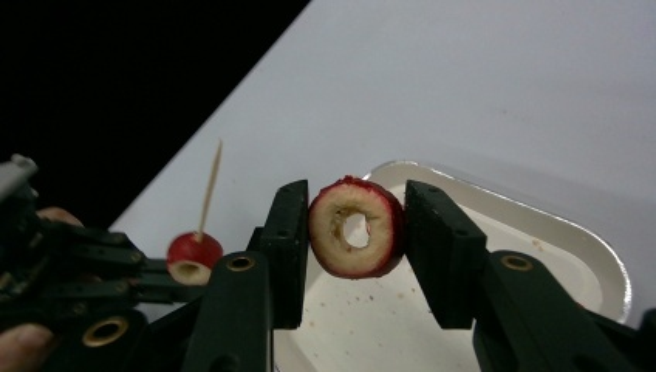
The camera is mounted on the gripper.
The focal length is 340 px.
Could you estimate how far point <282, 95> is from the camera? Round it. Tell me briefly.
Relative to the camera, point <282, 95> sits at a depth of 41 centimetres.
How far off is point <299, 127> from point <608, 270>? Round it. Tell me briefly.
A straight line from point <608, 270> to point <299, 127> would be 27 centimetres long.
Tell me if point <135, 303> is beyond 47 centimetres from the camera. Answer yes or no.
no
What is the Euclidean distance between point <282, 95> and point <135, 303>? Round it. Tell me briefly.
Going straight from point <282, 95> to point <135, 303> covers 28 centimetres.
what is distance of point <254, 182> to the camera
Round it. Tell me briefly.
In this image, the depth of point <254, 182> is roughly 34 centimetres.
Is point <187, 213> or point <608, 270> the nearer one? Tell me briefly.
The nearer to the camera, of point <187, 213> and point <608, 270>, is point <608, 270>.
How distant is point <254, 182> from point <187, 213>? Round it. Tell me briefly.
Between point <187, 213> and point <254, 182>, the distance is 10 centimetres.
what is distance of point <577, 112> to the camera
Round it. Tell me briefly.
Point <577, 112> is at a depth of 20 centimetres.
